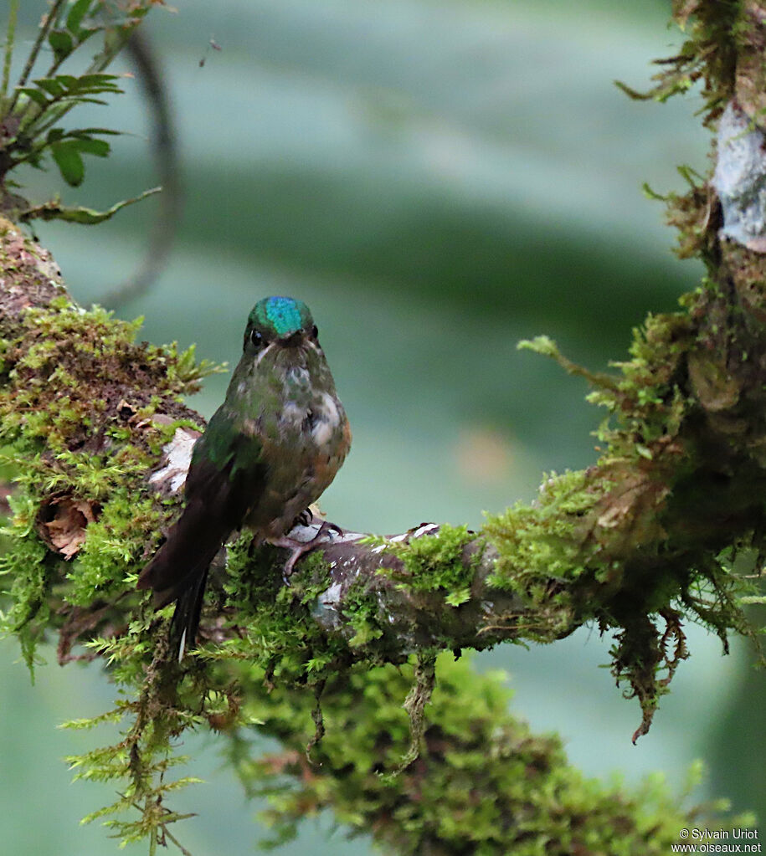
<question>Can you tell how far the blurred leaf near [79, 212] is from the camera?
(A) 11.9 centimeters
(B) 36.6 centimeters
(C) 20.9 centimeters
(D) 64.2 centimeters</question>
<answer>B</answer>
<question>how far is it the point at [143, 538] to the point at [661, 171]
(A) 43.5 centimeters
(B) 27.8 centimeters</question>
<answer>B</answer>
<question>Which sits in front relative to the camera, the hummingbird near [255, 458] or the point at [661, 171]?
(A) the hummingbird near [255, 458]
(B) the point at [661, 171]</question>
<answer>A</answer>
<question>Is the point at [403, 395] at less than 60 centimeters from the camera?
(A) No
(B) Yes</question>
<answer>B</answer>
